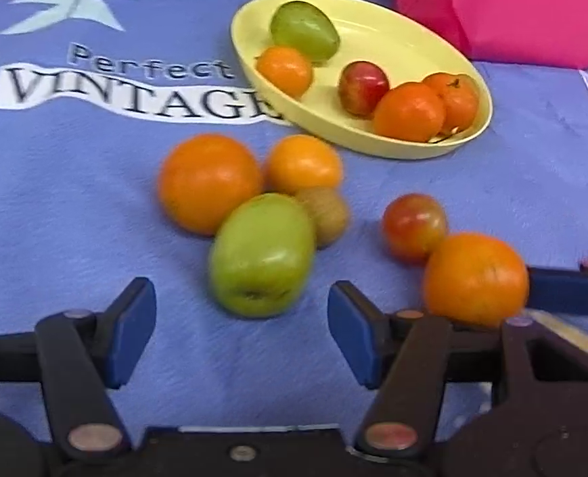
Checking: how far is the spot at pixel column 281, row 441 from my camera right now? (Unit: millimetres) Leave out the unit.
63
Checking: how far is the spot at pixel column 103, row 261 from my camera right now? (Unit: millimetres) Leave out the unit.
183
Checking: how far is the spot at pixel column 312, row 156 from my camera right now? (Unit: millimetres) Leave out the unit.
225
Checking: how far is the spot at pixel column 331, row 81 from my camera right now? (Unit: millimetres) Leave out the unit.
317
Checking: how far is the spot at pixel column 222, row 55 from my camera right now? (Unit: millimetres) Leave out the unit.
312
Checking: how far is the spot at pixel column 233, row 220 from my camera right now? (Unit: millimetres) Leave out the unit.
180
